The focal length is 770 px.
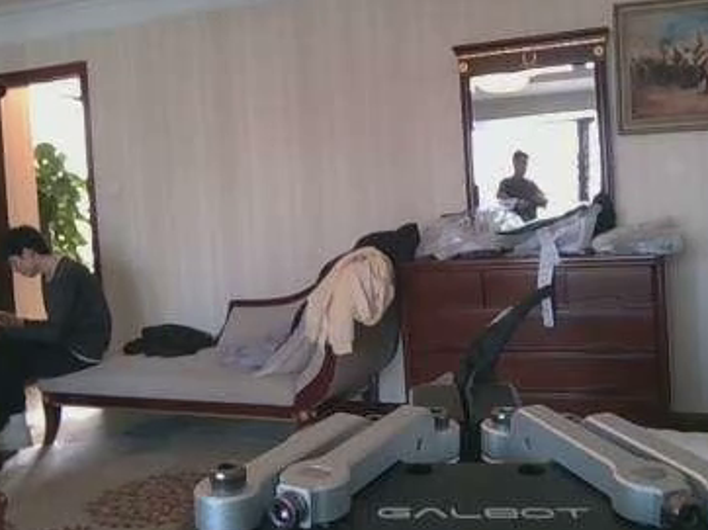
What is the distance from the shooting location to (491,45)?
363.5 centimetres

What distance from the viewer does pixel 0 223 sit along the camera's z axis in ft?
17.382

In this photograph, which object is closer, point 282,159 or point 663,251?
point 663,251

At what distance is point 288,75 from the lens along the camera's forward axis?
166.22 inches

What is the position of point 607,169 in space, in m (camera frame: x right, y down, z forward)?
(1.193, -0.452, 3.502)

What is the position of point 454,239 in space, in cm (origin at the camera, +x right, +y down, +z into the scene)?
(45.8, -11.7, 343.8)

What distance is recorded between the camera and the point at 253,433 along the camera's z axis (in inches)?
160.06

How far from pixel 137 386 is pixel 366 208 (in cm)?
145.6

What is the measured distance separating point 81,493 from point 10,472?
1.841 feet

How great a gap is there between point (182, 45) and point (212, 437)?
222.4 centimetres

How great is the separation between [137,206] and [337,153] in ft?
4.529

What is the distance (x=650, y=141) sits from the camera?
345.5cm

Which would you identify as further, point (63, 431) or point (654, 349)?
point (63, 431)

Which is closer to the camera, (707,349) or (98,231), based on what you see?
(707,349)

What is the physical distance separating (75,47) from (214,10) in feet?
3.416

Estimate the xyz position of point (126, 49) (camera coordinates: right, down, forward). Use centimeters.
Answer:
(-136.8, -130.4, 467.0)

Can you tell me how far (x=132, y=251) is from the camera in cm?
479.7

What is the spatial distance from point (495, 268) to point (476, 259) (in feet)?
0.368

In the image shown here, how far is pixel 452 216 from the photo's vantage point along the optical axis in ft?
11.642

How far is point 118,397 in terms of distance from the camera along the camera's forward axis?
3.934 meters

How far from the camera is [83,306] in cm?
411.2
